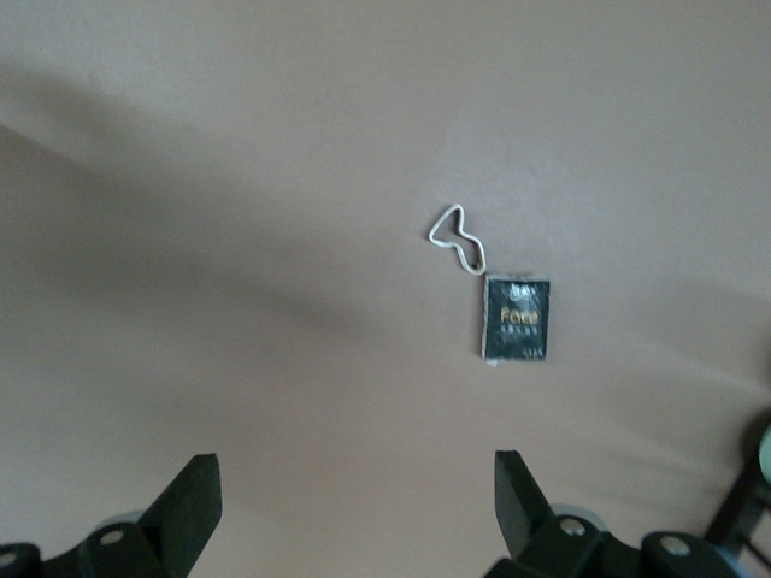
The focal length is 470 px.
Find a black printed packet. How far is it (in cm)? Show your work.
Location: (515, 300)
Edges: (513, 360), (517, 277)
Size in pixels = sqrt((517 - 513)**2 + (360 - 277)**2) = 83 px
Real size ~ 7.2 cm
Distance from the camera = focal length * real size / size in pixels = 470 * 7.2 / 83 = 40.8 cm
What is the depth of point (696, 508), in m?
0.443
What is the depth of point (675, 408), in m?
0.429
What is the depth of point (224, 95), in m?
0.399
